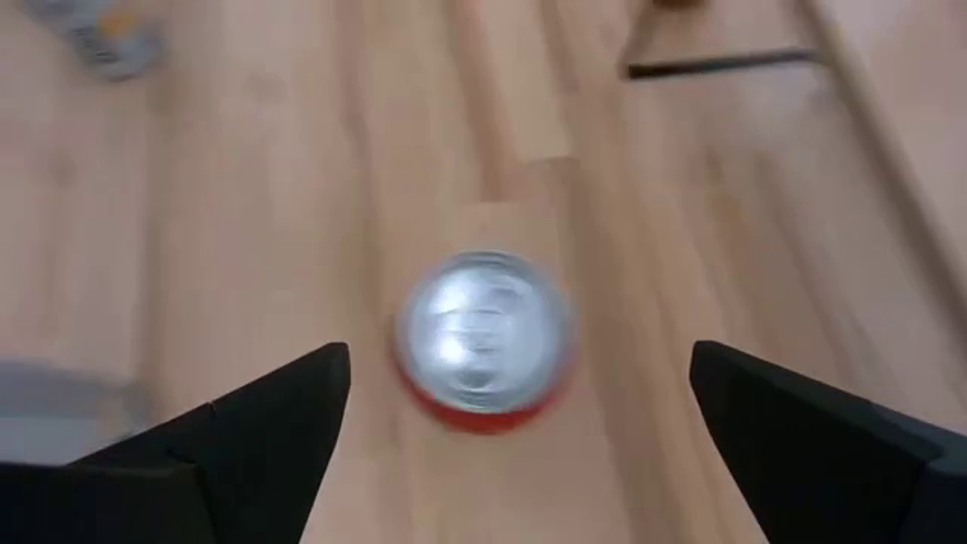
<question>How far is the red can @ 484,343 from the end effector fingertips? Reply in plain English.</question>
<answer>4.9 cm.</answer>
